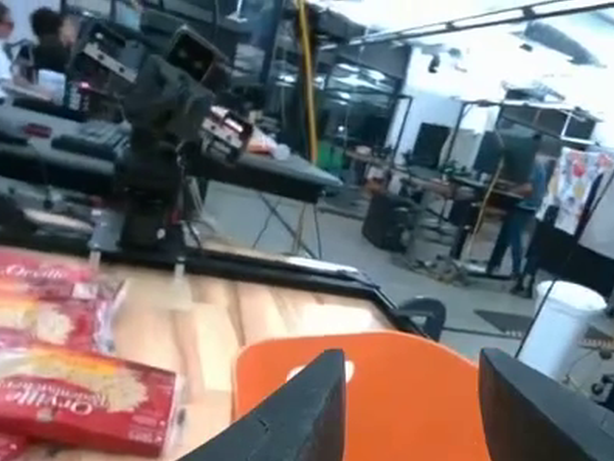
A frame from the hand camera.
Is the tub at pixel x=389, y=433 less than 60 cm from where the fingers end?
yes
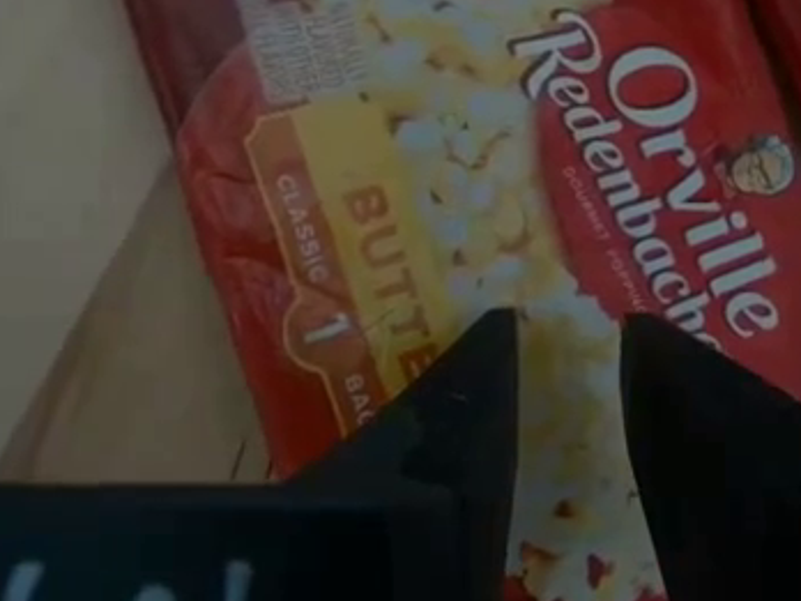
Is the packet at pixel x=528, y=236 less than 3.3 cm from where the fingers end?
yes
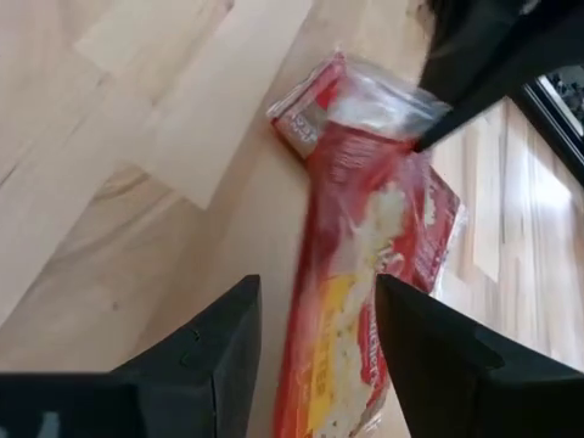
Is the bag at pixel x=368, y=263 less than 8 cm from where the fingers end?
yes
